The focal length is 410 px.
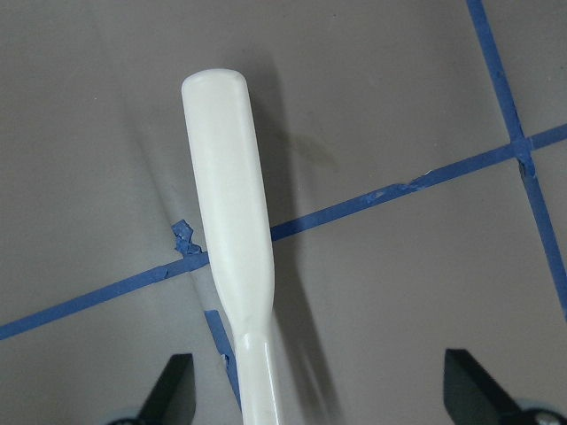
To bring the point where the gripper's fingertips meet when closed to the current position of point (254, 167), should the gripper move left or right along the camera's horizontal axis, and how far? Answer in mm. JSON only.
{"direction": "left", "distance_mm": 30}

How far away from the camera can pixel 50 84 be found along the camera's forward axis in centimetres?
29.0

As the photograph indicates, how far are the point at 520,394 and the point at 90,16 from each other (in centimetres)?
40.6

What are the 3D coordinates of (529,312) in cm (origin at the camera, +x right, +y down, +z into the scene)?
(17.4, 7.2, 29.2)

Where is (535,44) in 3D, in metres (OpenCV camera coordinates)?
(0.172, -0.115, 0.281)

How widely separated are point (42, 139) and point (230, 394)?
8.99 inches

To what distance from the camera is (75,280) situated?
299mm

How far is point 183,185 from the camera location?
292mm

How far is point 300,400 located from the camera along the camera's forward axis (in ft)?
0.98

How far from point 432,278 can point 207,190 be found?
17.0cm

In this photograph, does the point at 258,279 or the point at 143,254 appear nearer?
the point at 258,279

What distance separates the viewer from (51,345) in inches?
11.91

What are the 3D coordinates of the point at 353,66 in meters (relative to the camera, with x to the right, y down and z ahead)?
(0.047, -0.101, 0.285)

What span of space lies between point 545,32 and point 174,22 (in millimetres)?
255

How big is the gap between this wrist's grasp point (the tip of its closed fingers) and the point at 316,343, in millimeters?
142

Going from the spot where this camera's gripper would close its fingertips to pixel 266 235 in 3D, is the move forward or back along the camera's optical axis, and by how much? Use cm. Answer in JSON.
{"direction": "forward", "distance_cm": 8.2}

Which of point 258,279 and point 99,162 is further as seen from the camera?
point 99,162

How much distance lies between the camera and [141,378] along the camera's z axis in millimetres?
302

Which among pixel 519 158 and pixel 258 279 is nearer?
pixel 258 279

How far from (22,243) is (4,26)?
0.507 ft

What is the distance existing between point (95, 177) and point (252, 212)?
0.431 feet

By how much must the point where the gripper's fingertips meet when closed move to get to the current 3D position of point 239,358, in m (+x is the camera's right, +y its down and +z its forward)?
(-0.039, 0.028, 0.082)

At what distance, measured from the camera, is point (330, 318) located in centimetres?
29.6

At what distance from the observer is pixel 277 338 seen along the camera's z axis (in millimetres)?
298

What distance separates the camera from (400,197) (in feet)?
0.95
